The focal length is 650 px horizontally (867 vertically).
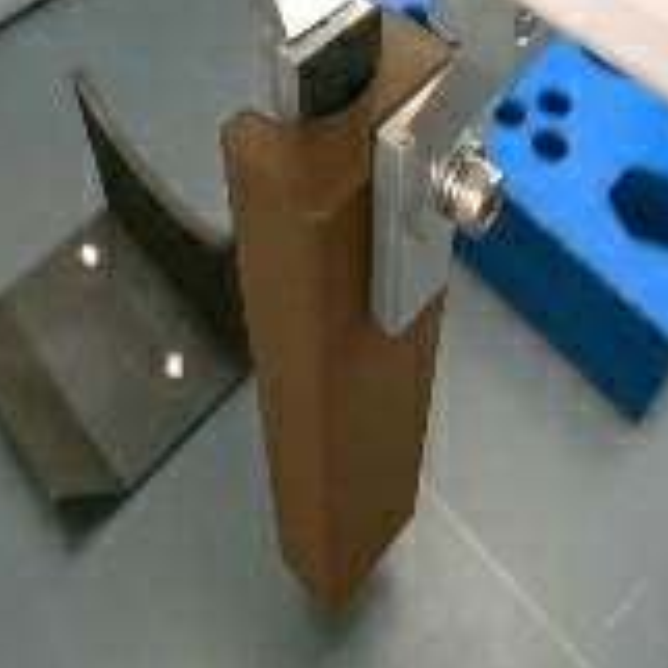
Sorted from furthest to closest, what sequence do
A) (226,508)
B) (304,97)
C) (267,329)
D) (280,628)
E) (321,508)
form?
(226,508)
(280,628)
(321,508)
(267,329)
(304,97)

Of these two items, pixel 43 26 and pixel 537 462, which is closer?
pixel 537 462

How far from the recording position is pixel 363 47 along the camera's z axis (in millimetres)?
141

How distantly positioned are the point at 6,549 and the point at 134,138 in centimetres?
20.5

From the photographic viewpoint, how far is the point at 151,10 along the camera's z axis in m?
0.47

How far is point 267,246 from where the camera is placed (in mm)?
146

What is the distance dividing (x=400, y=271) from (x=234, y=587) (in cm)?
17.6

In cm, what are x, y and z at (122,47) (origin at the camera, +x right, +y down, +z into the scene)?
(-14.4, -14.6, 44.8)

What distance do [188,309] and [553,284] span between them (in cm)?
18.4

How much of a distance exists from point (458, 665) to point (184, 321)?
0.18 metres

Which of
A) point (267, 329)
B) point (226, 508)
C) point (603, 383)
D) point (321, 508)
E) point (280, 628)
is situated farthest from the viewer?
point (603, 383)

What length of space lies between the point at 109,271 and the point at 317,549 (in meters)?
0.20

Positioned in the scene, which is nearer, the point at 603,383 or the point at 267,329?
the point at 267,329

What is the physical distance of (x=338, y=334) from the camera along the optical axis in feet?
0.50

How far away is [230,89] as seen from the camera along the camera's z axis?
42.9cm

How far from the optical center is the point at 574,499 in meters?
0.30

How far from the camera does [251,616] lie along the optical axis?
0.893 feet

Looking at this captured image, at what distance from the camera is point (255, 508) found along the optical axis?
295 millimetres

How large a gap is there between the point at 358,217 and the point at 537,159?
218 mm

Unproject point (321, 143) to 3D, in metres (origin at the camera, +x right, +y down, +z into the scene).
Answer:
(-0.003, -0.030, 0.139)

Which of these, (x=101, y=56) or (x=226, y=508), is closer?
(x=226, y=508)

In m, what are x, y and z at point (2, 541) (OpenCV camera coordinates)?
(-0.149, 0.070, 0.286)

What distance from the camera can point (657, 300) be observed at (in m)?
0.29
